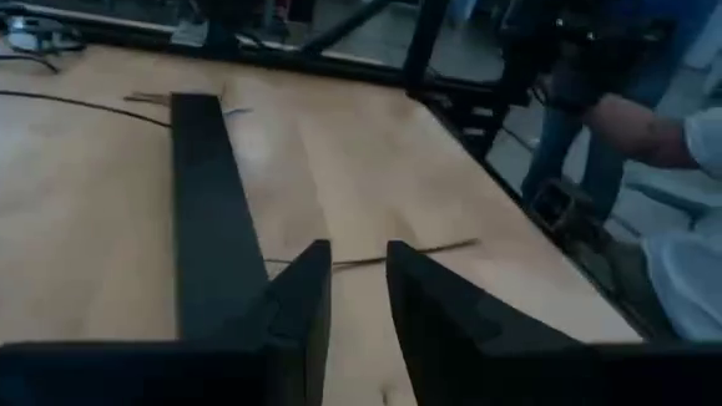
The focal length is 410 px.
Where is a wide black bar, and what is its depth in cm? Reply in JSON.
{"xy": [221, 275], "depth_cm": 22.4}
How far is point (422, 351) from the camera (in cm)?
7.9
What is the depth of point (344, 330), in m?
0.269
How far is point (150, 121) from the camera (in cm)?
46.6
